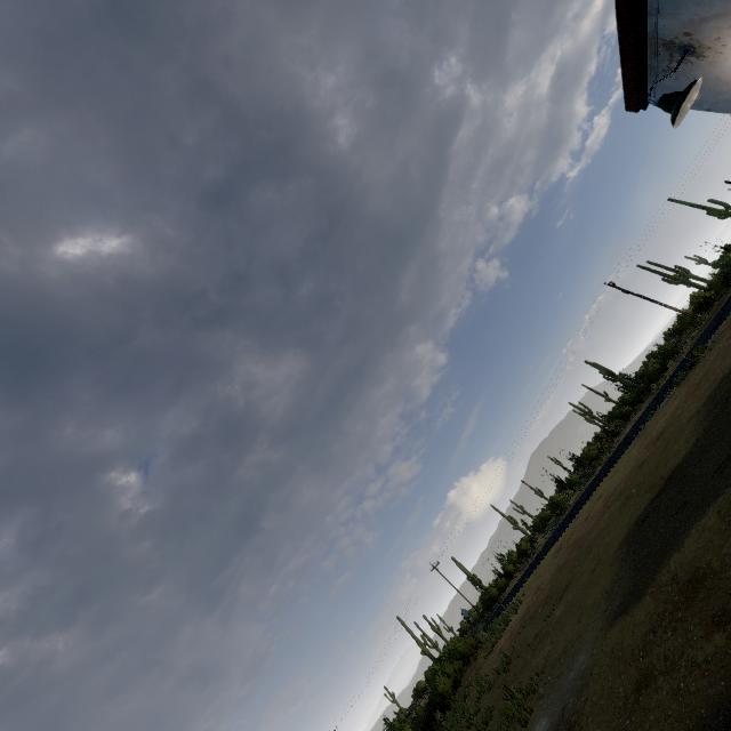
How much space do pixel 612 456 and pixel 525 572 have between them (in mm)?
13702

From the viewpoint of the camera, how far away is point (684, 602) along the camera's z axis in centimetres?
630

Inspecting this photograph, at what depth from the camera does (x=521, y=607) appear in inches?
906

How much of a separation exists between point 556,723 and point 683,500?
20.3 feet

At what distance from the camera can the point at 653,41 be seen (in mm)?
4082

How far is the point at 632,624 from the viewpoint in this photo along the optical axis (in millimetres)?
7559

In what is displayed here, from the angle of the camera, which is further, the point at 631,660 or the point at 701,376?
the point at 701,376

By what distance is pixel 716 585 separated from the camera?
5820 millimetres

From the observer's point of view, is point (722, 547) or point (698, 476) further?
point (698, 476)

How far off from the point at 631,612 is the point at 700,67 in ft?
32.1

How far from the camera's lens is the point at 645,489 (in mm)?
13867

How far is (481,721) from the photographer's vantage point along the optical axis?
580 inches

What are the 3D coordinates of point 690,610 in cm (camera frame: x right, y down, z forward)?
(535, 403, 602)

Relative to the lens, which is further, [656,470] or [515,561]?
[515,561]

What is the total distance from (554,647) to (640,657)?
6841 mm

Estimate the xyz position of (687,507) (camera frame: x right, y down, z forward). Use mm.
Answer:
(7945, 3514, 9031)

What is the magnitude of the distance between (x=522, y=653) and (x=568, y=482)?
3550cm

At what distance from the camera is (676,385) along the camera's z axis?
21.2 meters

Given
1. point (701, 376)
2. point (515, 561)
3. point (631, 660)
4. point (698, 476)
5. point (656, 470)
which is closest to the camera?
point (631, 660)

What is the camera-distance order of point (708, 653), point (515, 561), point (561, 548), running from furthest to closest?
point (515, 561)
point (561, 548)
point (708, 653)

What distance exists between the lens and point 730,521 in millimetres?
6551

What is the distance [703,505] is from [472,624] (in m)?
59.0

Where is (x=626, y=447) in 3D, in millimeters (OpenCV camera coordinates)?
(17729, 5548, 24828)
